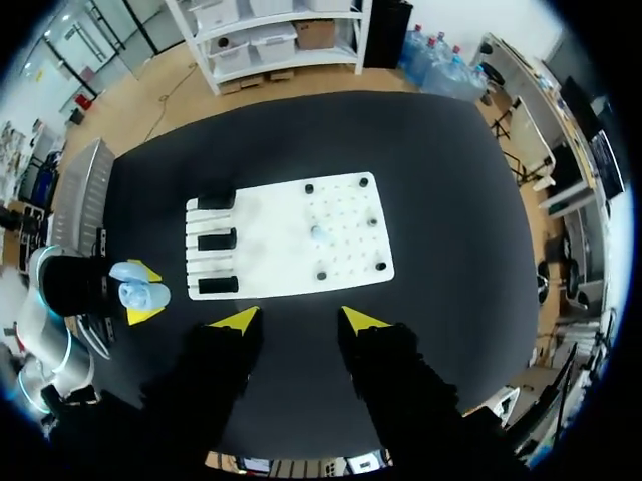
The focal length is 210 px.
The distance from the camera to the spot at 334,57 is 1.15 m.
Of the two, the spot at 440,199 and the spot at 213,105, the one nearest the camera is the spot at 440,199.
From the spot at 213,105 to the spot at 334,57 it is 0.98 m.
